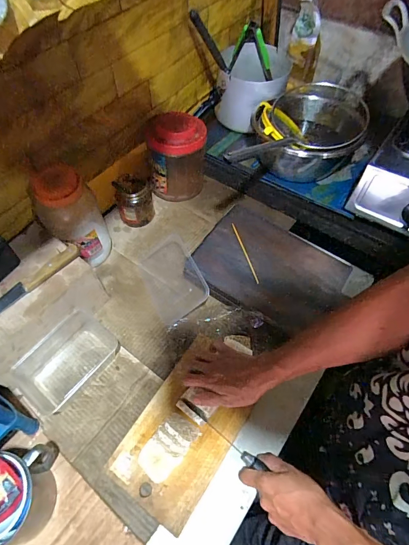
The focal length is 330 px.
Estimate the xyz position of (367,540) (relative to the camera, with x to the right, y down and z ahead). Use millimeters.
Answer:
(183, 305, 388)

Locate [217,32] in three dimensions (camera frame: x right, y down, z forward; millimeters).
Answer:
(33, -669, 949)

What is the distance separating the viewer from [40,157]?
64.6cm

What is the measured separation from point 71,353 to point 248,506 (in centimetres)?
41.3

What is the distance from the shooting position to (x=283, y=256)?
2.379 feet

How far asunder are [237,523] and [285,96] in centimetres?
91.4

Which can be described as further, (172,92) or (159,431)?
(172,92)

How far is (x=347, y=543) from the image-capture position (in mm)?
395

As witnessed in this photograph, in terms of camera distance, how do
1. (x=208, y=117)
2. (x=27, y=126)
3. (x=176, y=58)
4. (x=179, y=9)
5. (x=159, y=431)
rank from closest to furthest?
(x=159, y=431) < (x=27, y=126) < (x=179, y=9) < (x=176, y=58) < (x=208, y=117)

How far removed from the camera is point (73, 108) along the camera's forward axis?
661 mm

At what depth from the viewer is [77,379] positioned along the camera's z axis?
63.3 centimetres

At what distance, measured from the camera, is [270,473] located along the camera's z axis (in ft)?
1.630

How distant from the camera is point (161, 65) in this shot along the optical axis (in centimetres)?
80.5

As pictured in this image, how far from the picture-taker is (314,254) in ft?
2.420

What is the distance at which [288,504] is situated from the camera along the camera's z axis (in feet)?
1.508

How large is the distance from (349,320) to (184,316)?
1.124ft

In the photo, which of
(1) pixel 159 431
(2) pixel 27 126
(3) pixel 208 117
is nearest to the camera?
(1) pixel 159 431

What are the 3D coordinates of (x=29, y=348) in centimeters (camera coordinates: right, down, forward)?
(-32.0, 13.9, 58.5)

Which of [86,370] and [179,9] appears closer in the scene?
[86,370]

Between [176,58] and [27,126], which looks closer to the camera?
[27,126]

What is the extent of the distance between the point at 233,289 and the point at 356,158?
0.494m

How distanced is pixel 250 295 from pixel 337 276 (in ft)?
0.601

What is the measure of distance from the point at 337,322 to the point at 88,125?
0.623m
